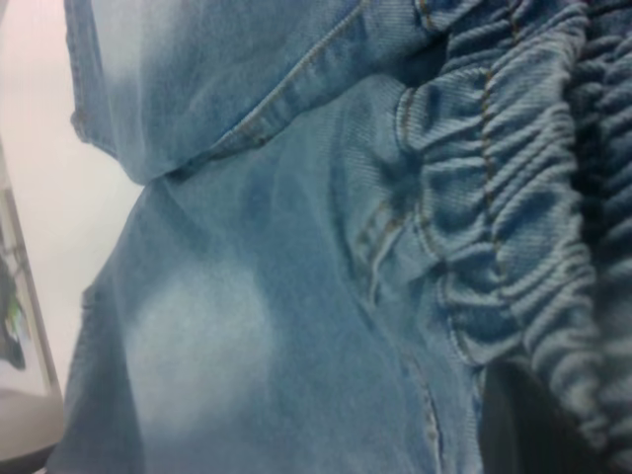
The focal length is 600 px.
Tell me: the surface at (18, 281) or the waistband at (513, 197), which is nearer the camera? Answer in JSON.

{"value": "waistband at (513, 197)"}

Depth estimate for the surface at (35, 226), please. Measure in centimetres. Answer in JSON.

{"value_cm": 80.8}

Order the surface at (41, 130) and the surface at (32, 338) by distance to the camera: which is closest? Answer in JSON.

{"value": "surface at (41, 130)"}

